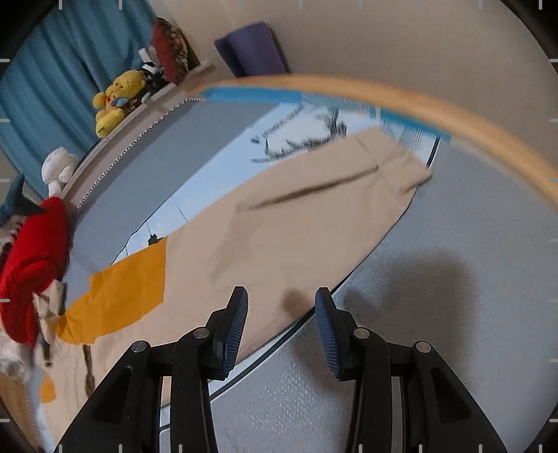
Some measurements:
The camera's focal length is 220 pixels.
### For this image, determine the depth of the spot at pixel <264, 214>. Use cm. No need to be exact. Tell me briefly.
Looks like 24 centimetres.

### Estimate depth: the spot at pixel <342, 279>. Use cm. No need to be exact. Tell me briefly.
Its depth is about 17 centimetres.

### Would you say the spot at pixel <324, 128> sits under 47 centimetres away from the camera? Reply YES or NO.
YES.

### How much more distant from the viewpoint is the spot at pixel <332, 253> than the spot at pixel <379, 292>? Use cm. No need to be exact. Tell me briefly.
The gap is 3 centimetres.

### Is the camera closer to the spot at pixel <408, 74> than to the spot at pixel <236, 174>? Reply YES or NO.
NO.

